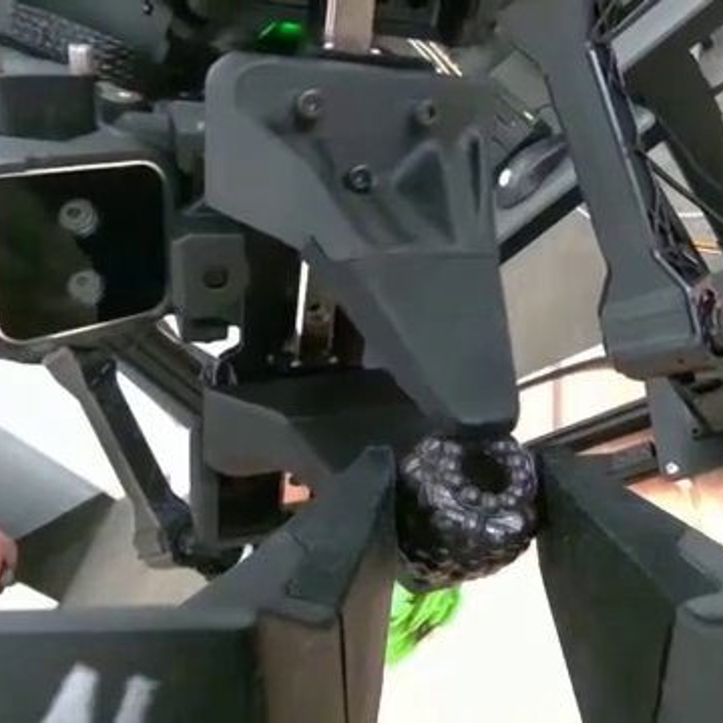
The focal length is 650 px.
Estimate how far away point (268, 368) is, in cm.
15.1
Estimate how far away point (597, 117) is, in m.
0.430
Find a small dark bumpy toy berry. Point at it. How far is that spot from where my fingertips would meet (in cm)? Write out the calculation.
Where the fingertips would meet: pixel (473, 473), depth ≈ 10.9 cm
Small dark bumpy toy berry: pixel (462, 501), depth ≈ 9.6 cm
Forward = object depth - fingertip depth = 9.6 - 10.9 = -1.3 cm
Right of the fingertips ≈ -0.3 cm
Down from the fingertips ≈ 0.2 cm
Distance = √(forward² + right² + down²) = √((-1.3)² + (-0.3)² + 0.2²) = 1.3 cm
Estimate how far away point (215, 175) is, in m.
0.109
